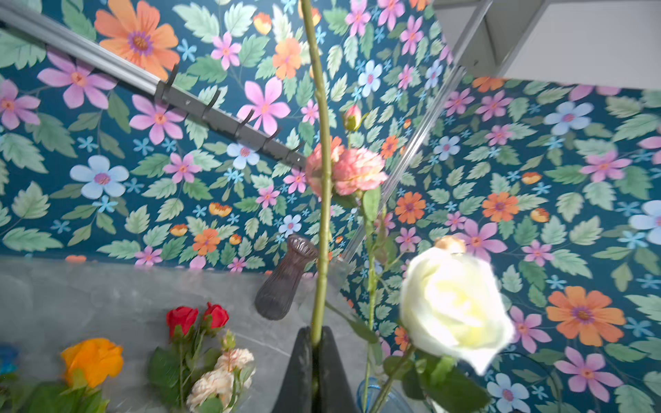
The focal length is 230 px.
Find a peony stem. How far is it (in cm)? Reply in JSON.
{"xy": [324, 243], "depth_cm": 9.8}
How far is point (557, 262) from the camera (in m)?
0.59
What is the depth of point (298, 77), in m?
0.58
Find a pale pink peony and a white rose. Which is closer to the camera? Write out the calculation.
Pale pink peony: pixel (359, 172), depth ~ 28.7 cm
White rose: pixel (455, 320), depth ~ 11.0 cm
Depths: 11.0 < 28.7
Closer to the camera: white rose
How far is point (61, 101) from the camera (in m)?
0.40
